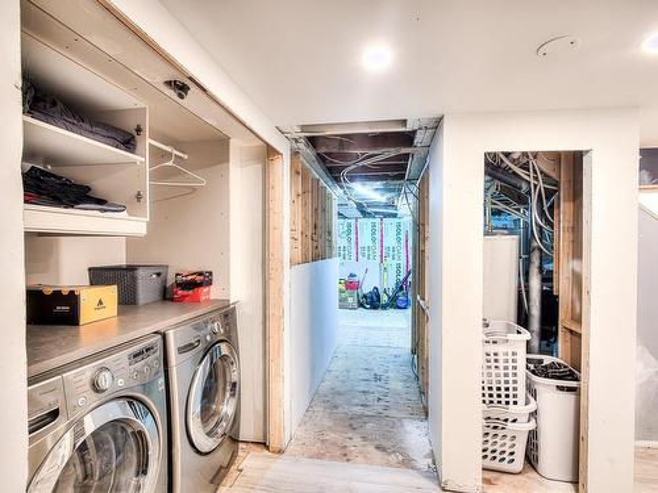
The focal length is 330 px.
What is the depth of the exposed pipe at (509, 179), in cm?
254.1
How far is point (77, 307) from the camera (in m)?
1.398
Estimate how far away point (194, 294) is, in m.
2.061
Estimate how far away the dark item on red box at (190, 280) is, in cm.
208.2
